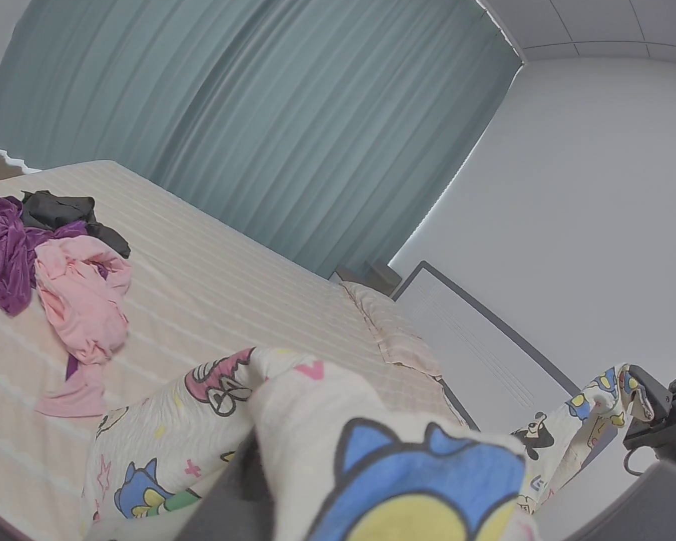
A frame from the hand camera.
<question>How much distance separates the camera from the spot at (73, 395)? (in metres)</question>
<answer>0.22 m.</answer>
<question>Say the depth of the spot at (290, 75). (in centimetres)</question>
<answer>128 cm.</answer>
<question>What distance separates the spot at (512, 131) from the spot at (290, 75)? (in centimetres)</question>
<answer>160 cm.</answer>
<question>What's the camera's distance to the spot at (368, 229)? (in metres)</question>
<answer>1.93 m.</answer>
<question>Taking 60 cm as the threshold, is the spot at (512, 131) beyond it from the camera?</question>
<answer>Yes.</answer>
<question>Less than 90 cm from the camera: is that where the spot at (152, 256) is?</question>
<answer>Yes.</answer>
